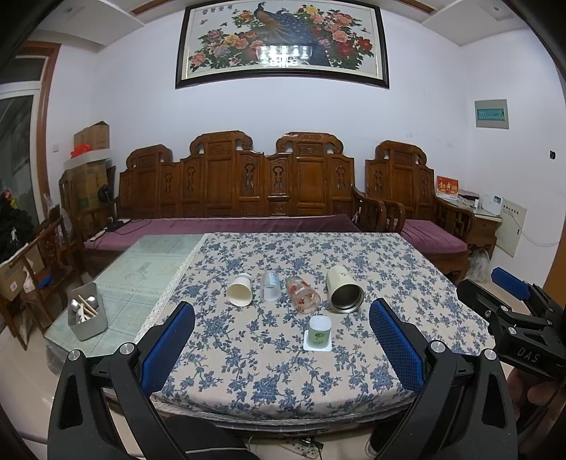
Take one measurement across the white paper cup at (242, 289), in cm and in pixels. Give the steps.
Physical span ≈ 6.7 cm
Opposite edges: (227, 289), (252, 289)
Apparent span = 252 - 227 = 25 px
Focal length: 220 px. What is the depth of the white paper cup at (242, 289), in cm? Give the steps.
Depth = focal length × physical span / apparent span = 220 × 6.7 / 25 = 59.0 cm
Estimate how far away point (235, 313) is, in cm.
53.4
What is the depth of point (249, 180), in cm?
162.4
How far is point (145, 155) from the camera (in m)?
1.560
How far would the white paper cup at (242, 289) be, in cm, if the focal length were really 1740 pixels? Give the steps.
Depth = focal length × physical span / apparent span = 1740 × 6.7 / 25 = 466.3 cm
